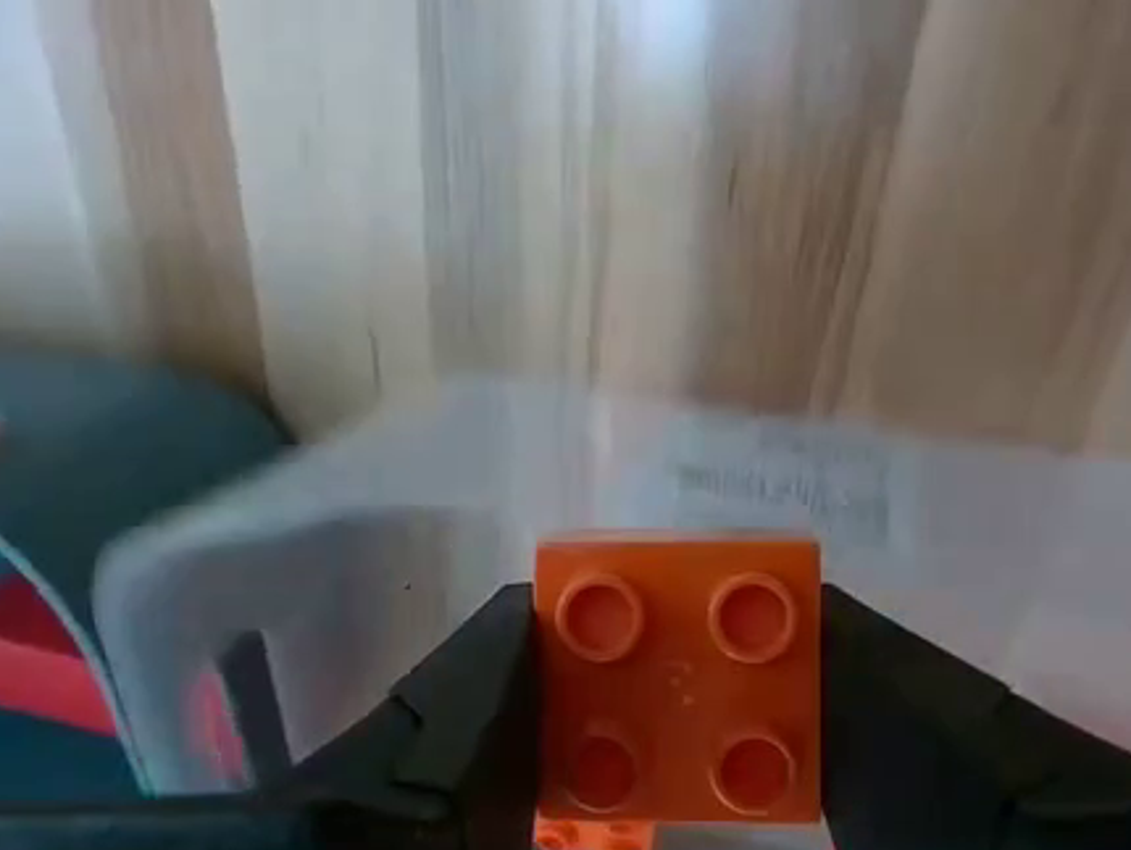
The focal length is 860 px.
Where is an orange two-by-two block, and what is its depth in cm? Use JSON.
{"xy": [677, 698], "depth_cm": 9.1}
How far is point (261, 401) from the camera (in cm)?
21.0
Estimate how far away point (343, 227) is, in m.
0.179
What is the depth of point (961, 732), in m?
0.067
